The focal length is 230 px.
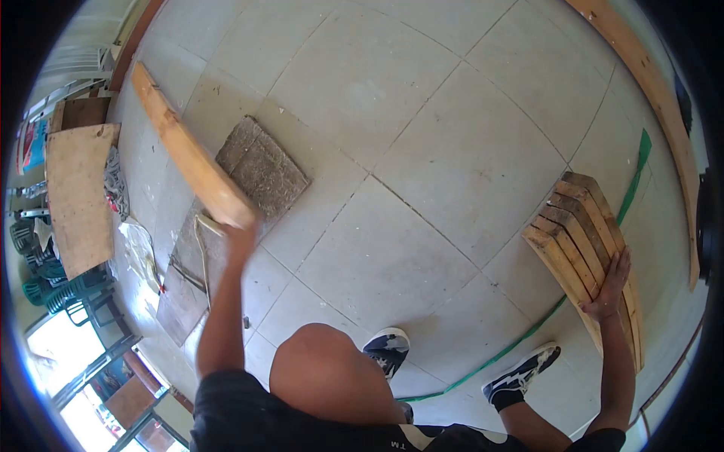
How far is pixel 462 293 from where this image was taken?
1.475 ft

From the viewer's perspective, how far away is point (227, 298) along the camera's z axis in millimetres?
302

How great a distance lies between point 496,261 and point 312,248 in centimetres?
39.3

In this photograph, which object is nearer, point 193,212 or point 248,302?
point 193,212

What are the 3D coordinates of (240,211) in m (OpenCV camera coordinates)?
(-0.252, -0.032, 0.434)

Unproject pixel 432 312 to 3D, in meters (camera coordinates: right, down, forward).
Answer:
(0.158, 0.191, 0.478)

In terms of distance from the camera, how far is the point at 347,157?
430 millimetres

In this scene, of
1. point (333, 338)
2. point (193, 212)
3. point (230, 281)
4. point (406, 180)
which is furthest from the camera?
point (193, 212)

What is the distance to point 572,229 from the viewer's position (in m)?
0.271

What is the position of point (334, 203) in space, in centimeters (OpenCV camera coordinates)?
(-5.5, -4.6, 46.0)

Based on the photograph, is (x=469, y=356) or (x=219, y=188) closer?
(x=219, y=188)

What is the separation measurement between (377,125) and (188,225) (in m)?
0.609

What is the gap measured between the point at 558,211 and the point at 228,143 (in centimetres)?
69.7

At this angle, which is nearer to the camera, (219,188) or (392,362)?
(219,188)

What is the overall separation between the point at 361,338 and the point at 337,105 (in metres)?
0.541

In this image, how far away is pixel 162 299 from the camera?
2.463 ft

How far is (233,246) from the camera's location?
1.186ft

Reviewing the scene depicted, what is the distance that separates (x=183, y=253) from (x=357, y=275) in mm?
599

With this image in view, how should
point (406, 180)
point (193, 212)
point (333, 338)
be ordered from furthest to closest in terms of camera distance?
point (193, 212)
point (406, 180)
point (333, 338)

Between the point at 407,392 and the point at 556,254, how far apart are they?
58.7 centimetres

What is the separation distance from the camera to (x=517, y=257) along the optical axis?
0.396 m

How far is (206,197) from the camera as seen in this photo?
455mm

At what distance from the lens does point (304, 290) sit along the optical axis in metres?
0.539
